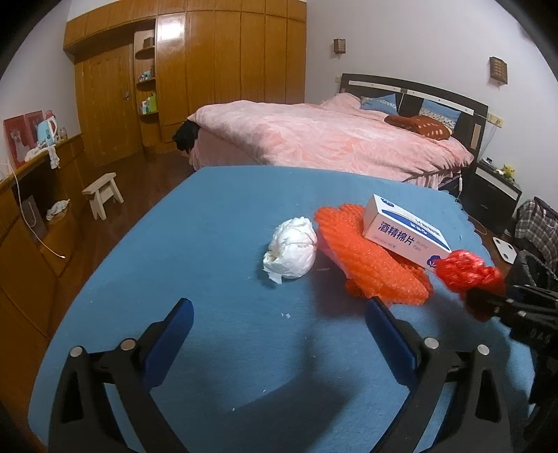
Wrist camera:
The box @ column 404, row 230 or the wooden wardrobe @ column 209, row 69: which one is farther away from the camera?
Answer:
The wooden wardrobe
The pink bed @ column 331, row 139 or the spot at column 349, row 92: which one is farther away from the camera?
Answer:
The spot at column 349, row 92
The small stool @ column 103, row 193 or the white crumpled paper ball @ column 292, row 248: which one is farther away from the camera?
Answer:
The small stool
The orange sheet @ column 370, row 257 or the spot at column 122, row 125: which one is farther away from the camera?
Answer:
The spot at column 122, row 125
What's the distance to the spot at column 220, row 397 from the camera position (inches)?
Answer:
4.5 inches
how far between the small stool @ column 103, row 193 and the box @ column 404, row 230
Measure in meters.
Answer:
1.791 meters
